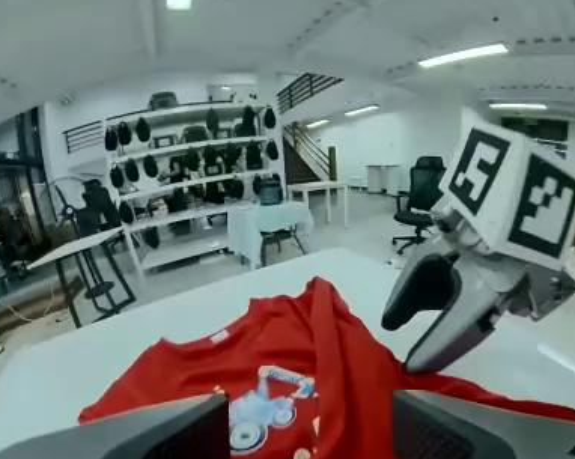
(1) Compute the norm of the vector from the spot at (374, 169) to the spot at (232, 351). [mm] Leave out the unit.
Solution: 6346
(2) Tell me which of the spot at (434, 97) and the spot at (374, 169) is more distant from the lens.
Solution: spot at (374, 169)
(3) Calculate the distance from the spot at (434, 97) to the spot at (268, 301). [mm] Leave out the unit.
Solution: 5962
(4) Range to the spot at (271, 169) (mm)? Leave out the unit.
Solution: 3079
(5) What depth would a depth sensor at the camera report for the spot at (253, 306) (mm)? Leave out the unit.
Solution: 327
